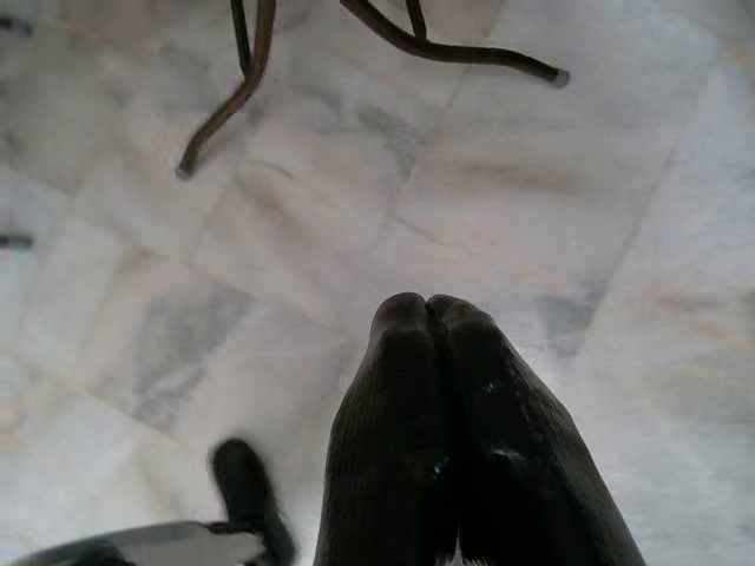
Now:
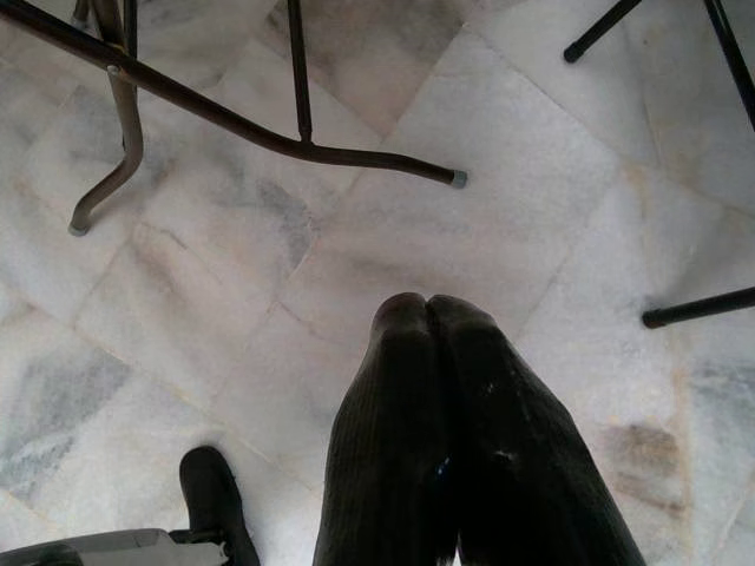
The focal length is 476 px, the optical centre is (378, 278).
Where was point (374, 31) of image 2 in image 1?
out of view
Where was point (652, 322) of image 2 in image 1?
out of view
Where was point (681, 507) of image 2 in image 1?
out of view
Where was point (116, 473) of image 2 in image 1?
[251, 396]
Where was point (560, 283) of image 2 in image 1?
[677, 164]
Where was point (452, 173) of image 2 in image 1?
[555, 71]
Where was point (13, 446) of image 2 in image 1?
[146, 383]
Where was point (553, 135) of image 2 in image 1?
[648, 26]
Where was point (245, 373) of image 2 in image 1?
[369, 286]
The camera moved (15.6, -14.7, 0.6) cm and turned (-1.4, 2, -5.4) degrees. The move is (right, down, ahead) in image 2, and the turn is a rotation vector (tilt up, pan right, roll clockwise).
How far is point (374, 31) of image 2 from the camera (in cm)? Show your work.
Match in image 1: out of view, so can't triangulate
Depth ≈ 80.4 cm
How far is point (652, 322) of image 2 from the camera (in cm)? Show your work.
Match in image 1: out of view, so can't triangulate
Depth ≈ 64.1 cm
